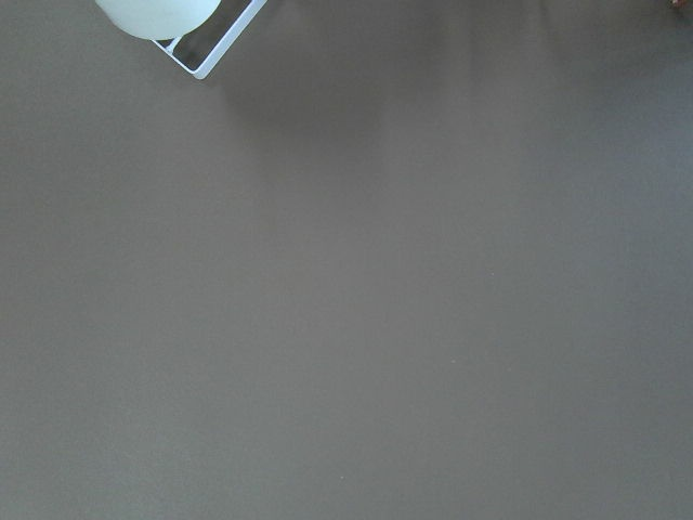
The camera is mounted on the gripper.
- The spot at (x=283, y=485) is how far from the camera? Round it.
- 14 inches
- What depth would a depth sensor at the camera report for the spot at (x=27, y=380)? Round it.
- 14 inches
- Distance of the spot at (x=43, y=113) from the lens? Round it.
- 14 inches
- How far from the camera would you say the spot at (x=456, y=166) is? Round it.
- 13 inches
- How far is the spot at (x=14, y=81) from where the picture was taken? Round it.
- 14 inches
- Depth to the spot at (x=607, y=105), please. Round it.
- 13 inches
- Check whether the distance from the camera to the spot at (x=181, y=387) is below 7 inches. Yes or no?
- No
